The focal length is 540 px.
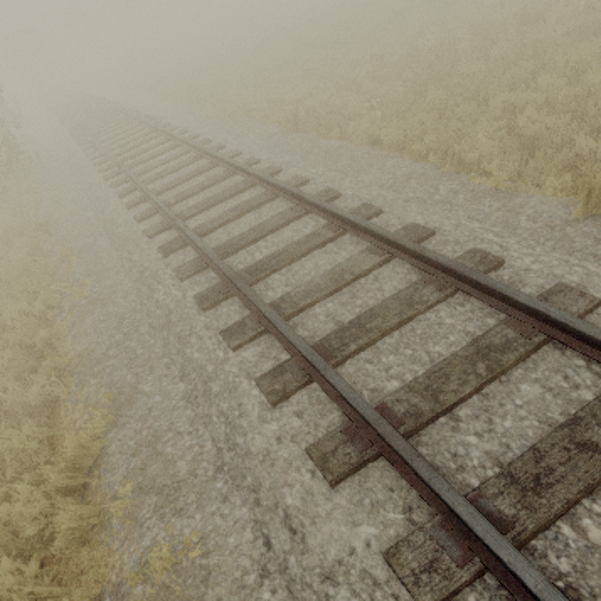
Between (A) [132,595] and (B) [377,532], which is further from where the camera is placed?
(A) [132,595]

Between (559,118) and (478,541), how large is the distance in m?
6.83

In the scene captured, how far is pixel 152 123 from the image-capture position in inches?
602

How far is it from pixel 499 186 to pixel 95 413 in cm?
512

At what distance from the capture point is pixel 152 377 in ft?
18.4

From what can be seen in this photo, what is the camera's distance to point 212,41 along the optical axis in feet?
111

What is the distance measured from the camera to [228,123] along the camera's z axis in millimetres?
13915

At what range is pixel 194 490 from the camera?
4179mm

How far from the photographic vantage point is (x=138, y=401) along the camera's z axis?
5.34 meters

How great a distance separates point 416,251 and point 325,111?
329 inches

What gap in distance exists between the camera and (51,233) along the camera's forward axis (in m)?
11.1

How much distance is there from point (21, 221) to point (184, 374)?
991 cm

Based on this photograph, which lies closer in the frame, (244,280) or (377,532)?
(377,532)

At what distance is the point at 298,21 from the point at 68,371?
89.1 feet

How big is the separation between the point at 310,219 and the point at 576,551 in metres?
5.08

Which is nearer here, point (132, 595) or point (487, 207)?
point (132, 595)

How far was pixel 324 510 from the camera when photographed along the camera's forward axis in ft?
11.5

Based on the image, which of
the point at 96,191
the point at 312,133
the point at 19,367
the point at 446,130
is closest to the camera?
the point at 19,367

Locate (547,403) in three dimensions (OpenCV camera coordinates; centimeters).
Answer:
(164, 68, 362)

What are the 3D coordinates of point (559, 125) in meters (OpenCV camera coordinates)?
(3.56, -2.41, 7.43)

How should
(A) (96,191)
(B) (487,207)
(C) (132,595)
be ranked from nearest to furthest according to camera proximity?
(C) (132,595)
(B) (487,207)
(A) (96,191)

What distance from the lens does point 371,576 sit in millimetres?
3056

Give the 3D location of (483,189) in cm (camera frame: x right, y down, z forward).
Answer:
(223, -136, 659)
